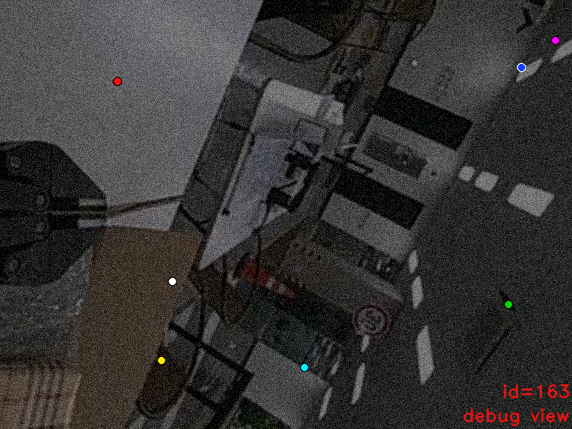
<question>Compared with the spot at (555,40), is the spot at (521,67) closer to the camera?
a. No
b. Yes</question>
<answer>a</answer>
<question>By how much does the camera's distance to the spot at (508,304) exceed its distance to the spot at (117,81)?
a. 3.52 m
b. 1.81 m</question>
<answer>a</answer>
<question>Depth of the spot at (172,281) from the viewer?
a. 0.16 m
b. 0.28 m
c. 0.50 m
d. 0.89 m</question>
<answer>b</answer>
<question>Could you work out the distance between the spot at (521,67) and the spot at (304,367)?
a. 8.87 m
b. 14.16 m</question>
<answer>a</answer>
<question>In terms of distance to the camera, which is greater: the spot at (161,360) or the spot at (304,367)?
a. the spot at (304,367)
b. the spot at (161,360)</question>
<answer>a</answer>
